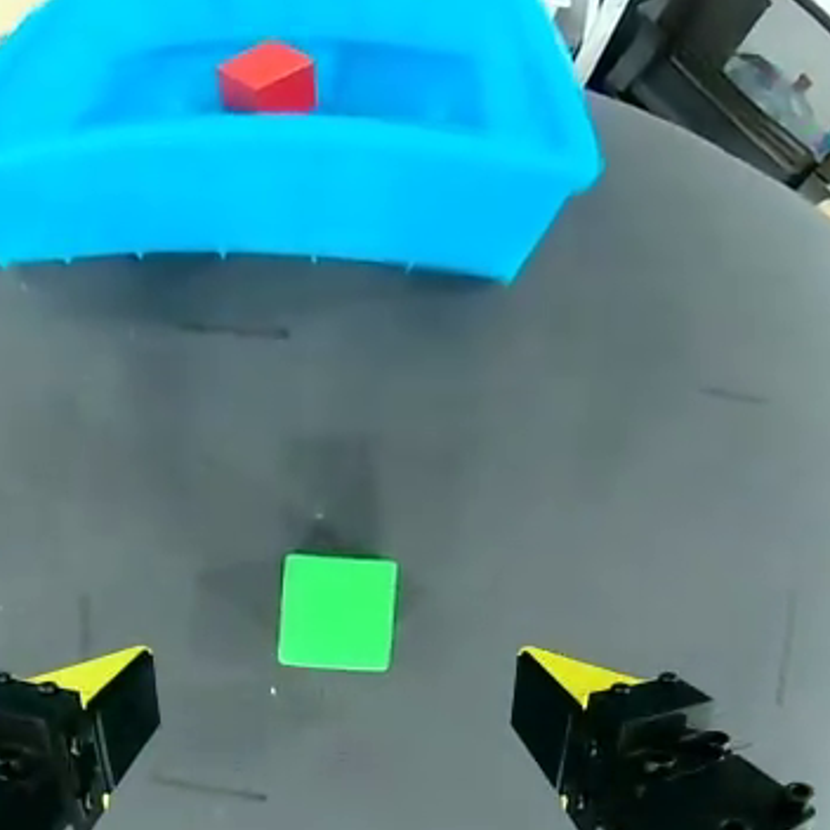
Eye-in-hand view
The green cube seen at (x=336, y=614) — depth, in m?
0.122m.
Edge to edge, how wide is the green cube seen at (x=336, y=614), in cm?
2.9cm.
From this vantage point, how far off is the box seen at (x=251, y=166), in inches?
4.5in.
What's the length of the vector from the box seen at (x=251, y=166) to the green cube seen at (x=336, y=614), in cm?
12.2cm.
